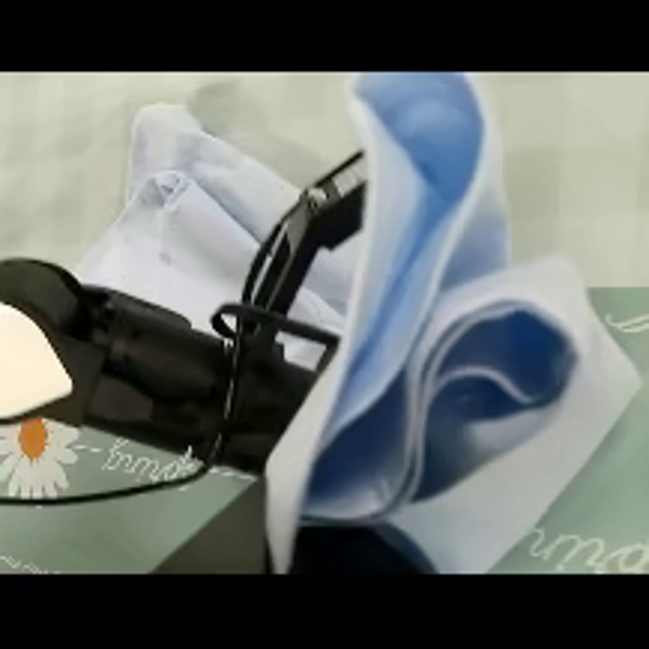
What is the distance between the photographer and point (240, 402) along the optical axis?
1.191ft

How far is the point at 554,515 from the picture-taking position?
36.9 centimetres

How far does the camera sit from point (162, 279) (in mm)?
521

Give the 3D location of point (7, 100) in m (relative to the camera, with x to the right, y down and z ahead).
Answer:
(-0.301, -0.213, 0.645)

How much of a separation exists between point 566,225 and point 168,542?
1.146 ft

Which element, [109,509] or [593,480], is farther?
[109,509]

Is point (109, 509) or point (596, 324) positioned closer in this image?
point (596, 324)

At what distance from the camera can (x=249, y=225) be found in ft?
1.629

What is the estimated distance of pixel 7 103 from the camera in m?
0.645

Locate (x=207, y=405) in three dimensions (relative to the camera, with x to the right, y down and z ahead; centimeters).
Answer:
(-6.2, 4.3, 36.1)

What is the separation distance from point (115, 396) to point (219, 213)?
20.2 centimetres

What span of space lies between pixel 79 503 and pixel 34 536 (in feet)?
0.213

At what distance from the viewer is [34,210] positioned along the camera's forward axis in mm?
608

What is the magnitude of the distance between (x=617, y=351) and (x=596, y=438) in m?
0.046

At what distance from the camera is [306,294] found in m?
0.460

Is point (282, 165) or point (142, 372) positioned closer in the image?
point (142, 372)

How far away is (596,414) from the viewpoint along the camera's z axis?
357 millimetres

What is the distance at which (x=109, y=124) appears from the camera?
575 mm

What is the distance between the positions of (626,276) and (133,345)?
261 mm

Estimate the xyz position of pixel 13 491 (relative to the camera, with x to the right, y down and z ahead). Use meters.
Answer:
(-0.279, 0.151, 0.593)

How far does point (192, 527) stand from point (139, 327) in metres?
0.206
